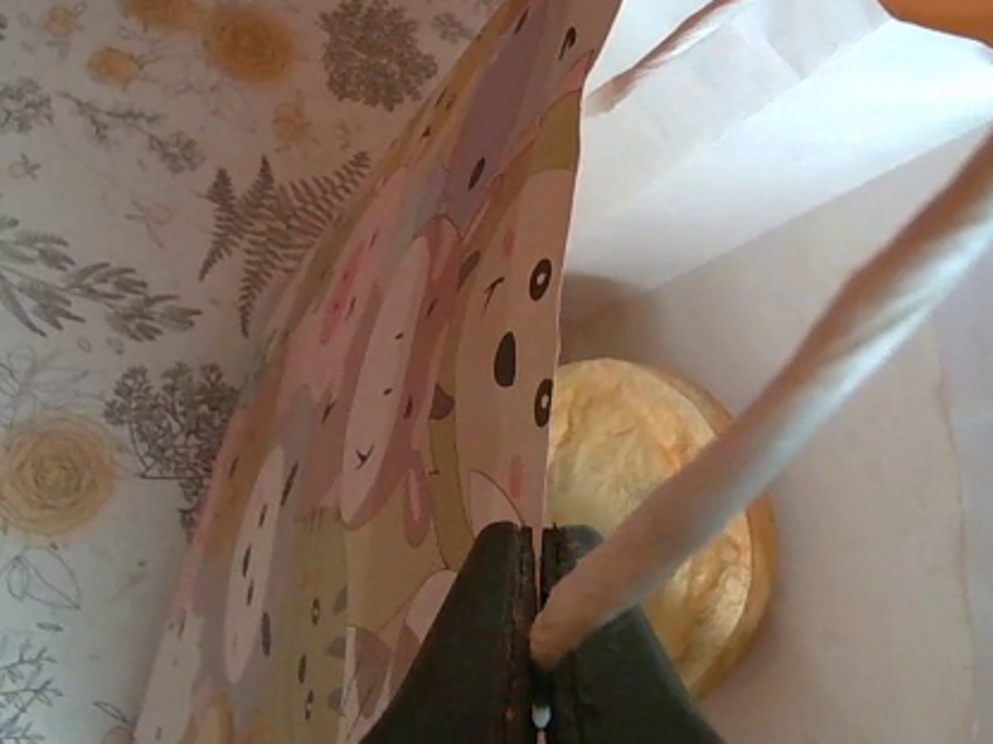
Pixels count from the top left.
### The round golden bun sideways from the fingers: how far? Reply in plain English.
2.6 cm to the right, roughly.

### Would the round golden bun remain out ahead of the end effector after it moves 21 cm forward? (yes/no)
No

